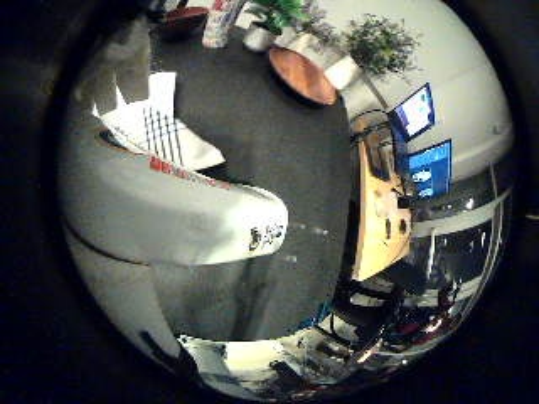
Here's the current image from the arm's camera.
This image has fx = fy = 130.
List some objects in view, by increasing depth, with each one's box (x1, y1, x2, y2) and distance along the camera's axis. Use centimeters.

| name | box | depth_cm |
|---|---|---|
| brown wooden bowl | [270, 47, 337, 106] | 32.8 |
| white plant pot | [325, 56, 362, 91] | 37.0 |
| wooden desk | [352, 141, 411, 281] | 48.2 |

